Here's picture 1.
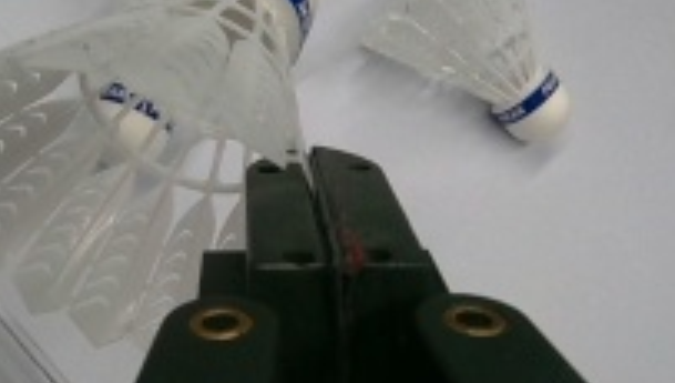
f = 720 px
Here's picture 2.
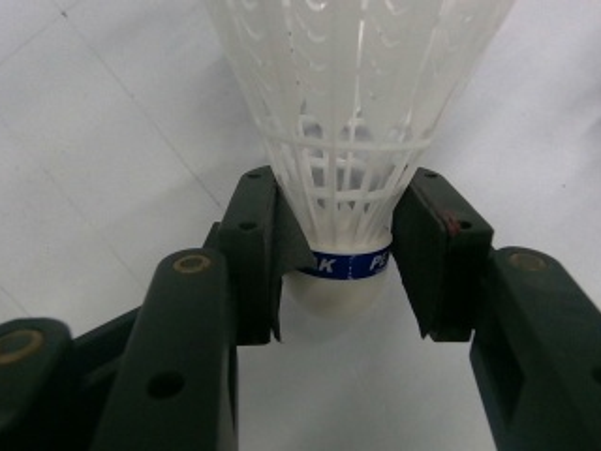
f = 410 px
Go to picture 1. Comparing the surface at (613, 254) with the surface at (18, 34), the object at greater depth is the surface at (613, 254).
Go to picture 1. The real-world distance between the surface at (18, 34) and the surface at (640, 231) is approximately 24.6 cm.
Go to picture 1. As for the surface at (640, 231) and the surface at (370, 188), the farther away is the surface at (640, 231).
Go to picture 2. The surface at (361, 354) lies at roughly 11.6 cm from the camera.
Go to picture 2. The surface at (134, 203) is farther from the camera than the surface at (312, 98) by 3.8 cm.
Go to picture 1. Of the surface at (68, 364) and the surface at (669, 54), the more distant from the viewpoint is the surface at (669, 54).
